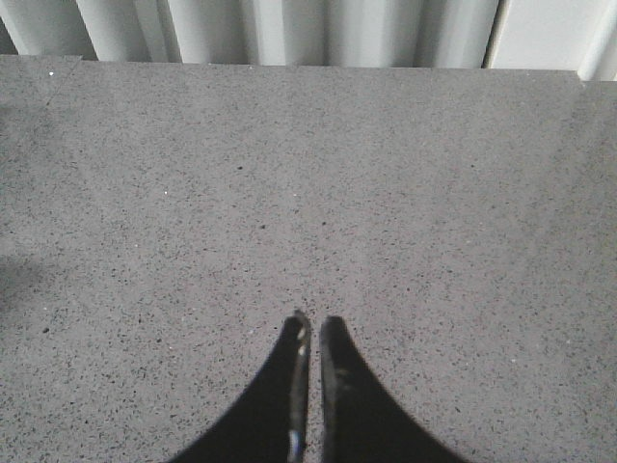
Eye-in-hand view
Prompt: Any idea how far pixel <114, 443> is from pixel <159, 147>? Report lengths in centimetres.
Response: 32.2 centimetres

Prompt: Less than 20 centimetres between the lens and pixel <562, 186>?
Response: Nope

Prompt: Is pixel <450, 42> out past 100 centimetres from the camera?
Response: Nope

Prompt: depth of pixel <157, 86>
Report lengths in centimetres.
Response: 62.6 centimetres

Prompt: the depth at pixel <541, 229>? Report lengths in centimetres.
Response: 45.2 centimetres

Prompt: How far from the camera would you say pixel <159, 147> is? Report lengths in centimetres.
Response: 54.3 centimetres

